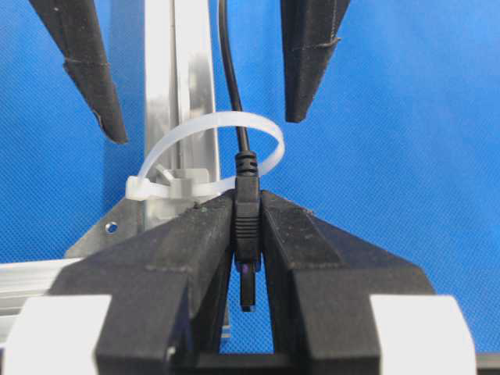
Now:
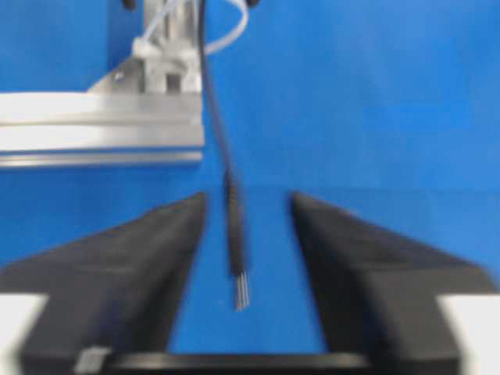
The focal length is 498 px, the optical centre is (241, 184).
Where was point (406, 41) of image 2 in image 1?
out of view
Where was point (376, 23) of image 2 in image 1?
[465, 107]
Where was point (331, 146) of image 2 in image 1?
hidden
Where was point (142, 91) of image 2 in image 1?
hidden
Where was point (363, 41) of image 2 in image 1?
[449, 135]
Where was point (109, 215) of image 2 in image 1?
out of view
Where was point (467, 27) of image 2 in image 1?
out of view
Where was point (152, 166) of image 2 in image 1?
hidden
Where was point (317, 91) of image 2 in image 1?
[392, 212]
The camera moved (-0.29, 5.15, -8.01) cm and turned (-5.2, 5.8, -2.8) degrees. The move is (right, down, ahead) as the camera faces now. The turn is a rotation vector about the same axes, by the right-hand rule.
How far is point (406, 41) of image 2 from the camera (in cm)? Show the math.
Match in image 1: out of view, so can't triangulate
Depth by eye ≈ 32.4 cm
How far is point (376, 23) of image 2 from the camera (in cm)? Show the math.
Match in image 1: (465, 107)
Lens distortion: small
Corrected for the turn = (465, 107) rotated by (5.2, -5.8, 2.8) degrees = (414, 74)
Parallax in y = 74 − 23 = 51 px
Pixels from centre = 74 − 184 = -110 px
Depth = (focal length × move down − pixels from centre × move ahead) ÷ parallax = (498 × 5.15 − (-110) × (-8.01)) ÷ 51 = (2564.7 − 881.1) ÷ 51 = 1683.6 ÷ 51 = 33.0 cm
